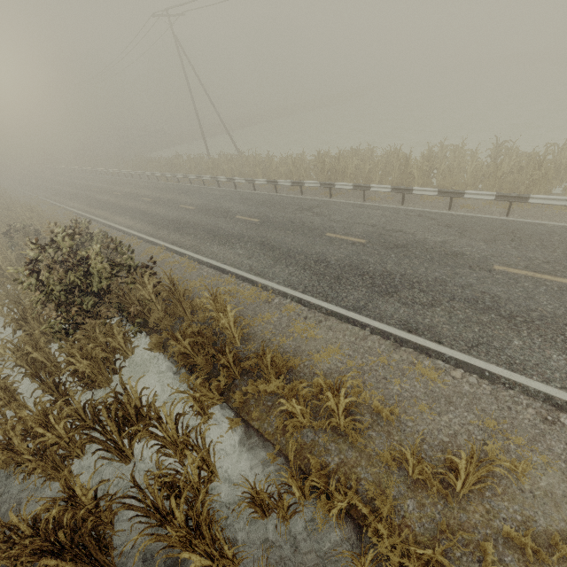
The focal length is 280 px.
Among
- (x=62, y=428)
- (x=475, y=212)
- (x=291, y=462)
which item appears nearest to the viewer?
(x=291, y=462)

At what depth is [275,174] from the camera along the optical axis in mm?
19781

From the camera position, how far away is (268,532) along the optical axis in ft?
15.8

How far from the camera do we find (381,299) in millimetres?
8148

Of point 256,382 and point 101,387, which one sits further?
point 101,387

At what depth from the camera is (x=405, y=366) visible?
6.41 m

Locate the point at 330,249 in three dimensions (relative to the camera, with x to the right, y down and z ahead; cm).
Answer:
(177, -130, 1080)

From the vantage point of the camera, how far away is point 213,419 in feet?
22.1

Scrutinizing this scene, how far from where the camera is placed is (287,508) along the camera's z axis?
179 inches

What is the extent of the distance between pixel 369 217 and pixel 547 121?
73.3ft

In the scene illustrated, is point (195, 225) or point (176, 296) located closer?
point (176, 296)

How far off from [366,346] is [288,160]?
1663 cm

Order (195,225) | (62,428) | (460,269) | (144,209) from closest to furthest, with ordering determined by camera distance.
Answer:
1. (62,428)
2. (460,269)
3. (195,225)
4. (144,209)

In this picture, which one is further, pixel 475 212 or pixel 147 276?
pixel 475 212

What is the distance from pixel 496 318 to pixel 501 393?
199cm

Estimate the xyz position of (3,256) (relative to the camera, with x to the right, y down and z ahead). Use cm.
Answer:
(-1521, -147, 1542)

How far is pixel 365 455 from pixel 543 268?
23.6 ft

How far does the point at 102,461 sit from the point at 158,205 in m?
17.4
